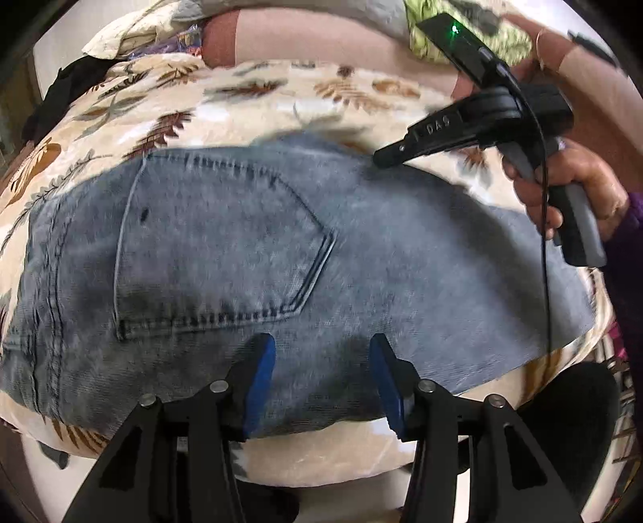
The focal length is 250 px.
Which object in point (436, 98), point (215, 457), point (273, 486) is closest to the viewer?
point (215, 457)

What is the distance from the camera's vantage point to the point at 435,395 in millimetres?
71

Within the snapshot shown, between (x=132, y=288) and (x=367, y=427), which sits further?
(x=367, y=427)

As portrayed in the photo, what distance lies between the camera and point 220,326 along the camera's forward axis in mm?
115

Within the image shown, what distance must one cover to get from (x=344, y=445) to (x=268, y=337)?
91mm

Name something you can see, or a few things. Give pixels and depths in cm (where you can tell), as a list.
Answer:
- leaf-print blanket (249, 96): 29.8 cm
- black garment (68, 88)
- pink cushion (321, 36)
- green cloth (425, 40)

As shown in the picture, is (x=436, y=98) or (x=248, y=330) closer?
(x=248, y=330)

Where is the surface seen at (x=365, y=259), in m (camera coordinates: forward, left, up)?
(0.161, -0.030, 0.011)

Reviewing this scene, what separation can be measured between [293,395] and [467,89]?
916mm

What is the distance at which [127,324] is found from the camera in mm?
93

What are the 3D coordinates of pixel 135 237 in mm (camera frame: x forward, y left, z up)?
(102, 98, 21)

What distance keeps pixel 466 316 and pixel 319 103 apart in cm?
35.1

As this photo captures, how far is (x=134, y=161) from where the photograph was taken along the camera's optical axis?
0.388 ft

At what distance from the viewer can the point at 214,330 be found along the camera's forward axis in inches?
4.45

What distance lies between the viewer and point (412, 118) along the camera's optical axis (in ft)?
1.138

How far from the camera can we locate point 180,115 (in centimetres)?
25.1

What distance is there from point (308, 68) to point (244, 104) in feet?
0.941

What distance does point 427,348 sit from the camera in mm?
147
